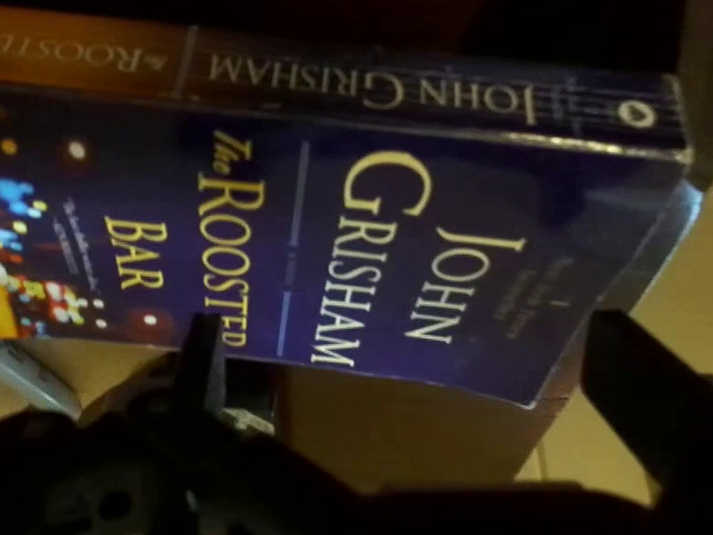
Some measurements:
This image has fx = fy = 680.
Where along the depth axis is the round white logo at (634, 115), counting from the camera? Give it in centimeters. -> roughly 15.7 cm
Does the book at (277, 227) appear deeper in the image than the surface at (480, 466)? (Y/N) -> N
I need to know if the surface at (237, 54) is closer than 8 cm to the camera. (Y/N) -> N
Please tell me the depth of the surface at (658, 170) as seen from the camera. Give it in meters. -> roughly 0.154 m
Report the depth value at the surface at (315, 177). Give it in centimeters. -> roughly 15.8 cm
